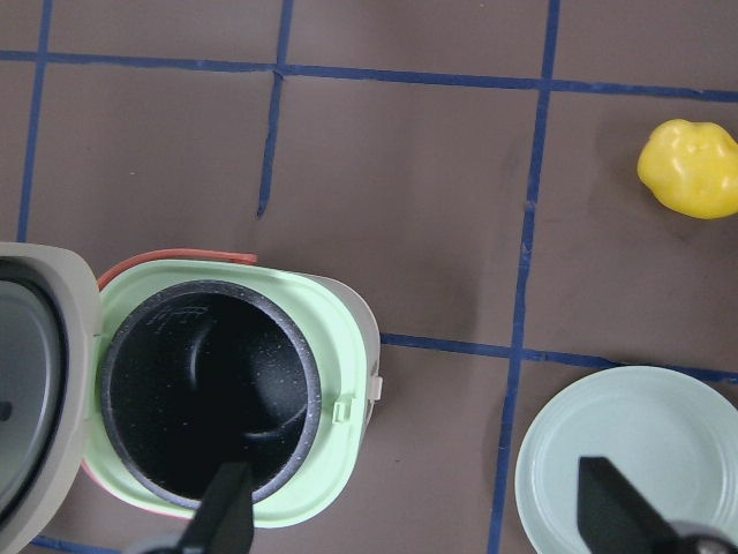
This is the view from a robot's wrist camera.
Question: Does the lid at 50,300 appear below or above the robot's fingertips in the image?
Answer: above

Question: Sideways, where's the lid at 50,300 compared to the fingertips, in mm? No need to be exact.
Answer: left by 195 millimeters

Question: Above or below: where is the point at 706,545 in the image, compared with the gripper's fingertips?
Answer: below

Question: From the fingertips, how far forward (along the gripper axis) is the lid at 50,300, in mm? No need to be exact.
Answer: roughly 147 millimeters

